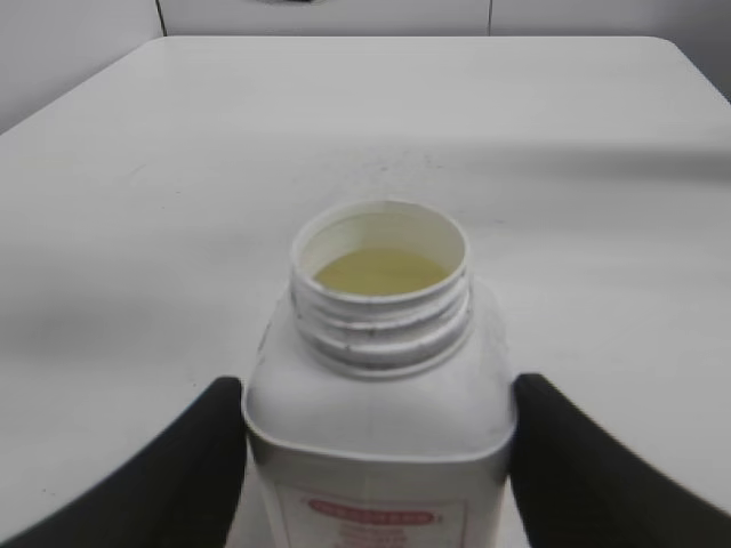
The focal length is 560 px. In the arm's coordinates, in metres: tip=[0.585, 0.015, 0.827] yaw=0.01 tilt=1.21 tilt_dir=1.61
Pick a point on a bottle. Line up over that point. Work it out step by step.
Bottle: at (379, 410)
Where the gripper would land: (378, 421)
Error right in the picture ≈ 0.002 m
Error up in the picture ≈ -0.008 m
Picture right, in the arm's axes = (cos(yaw), sin(yaw)) = (cos(0.01), sin(0.01)) = (1.000, 0.010)
Picture up, in the arm's axes = (-sin(yaw), cos(yaw)) = (-0.010, 1.000)
Move = error right × picture right + error up × picture up = 0.002 × (1.000, 0.010) + (-0.008) × (-0.010, 1.000) = (0.002, -0.008) m
Goal = tip + move = (0.585, 0.015) + (0.002, -0.008) = (0.587, 0.007) m
Length of the move = √(0.002² + (-0.008)²) = 0.008 m
Already lined up (within 0.02 m)? 0.008 < 0.02, so yes
